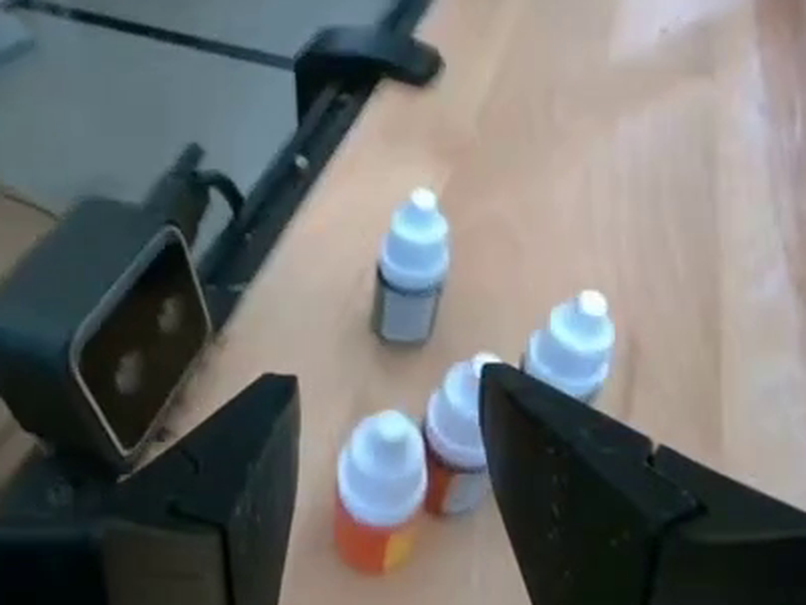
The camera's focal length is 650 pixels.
The distance from the fingertips to the orange bottle at (380, 491) is 2.6cm.
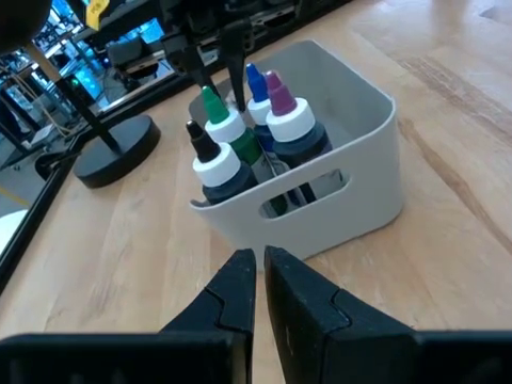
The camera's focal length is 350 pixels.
The distance from the fingertips to the green-bodied bottle is 14.9cm.
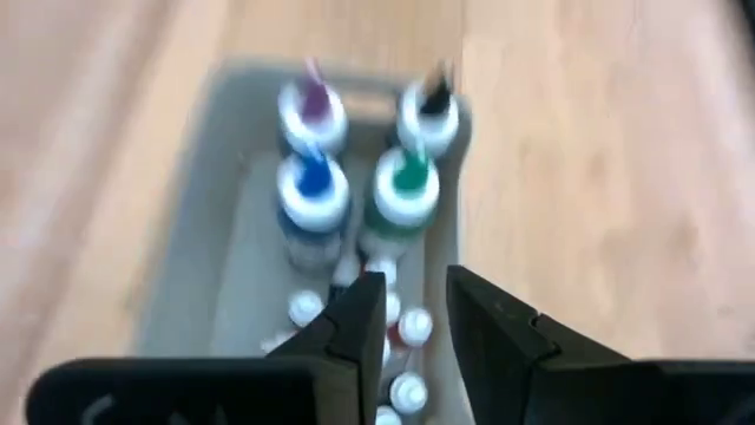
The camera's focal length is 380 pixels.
The distance from the fingertips to the tray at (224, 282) is 15.8cm.
